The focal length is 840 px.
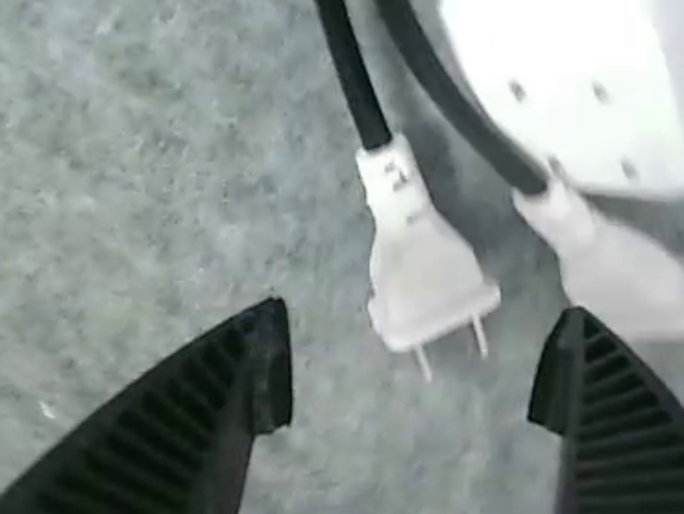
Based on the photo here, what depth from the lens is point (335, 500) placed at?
202 millimetres

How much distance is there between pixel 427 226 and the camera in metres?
0.161

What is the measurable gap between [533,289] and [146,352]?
0.271 ft

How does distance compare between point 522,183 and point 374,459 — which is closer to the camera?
point 522,183

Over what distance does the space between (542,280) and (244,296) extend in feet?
0.204

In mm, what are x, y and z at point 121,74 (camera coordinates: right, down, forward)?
(-40, -33, 151)

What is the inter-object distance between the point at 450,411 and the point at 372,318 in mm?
31

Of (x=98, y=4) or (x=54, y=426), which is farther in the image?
(x=54, y=426)

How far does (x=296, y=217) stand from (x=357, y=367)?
3.8 cm

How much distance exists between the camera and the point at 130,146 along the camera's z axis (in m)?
0.158

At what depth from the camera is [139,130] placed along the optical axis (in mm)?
156

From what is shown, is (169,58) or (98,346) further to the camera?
(98,346)

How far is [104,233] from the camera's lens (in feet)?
0.545

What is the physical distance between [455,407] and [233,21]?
98 millimetres

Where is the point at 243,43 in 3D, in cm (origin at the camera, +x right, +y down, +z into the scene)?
(-1.8, -3.9, 14.9)

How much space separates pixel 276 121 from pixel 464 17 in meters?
0.040

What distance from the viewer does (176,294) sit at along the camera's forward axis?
0.174m

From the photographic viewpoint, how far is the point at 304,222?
0.549 ft

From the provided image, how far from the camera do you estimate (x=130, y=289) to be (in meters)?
0.172

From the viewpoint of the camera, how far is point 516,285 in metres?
0.177

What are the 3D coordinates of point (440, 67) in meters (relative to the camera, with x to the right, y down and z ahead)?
(0.017, -0.033, 0.144)
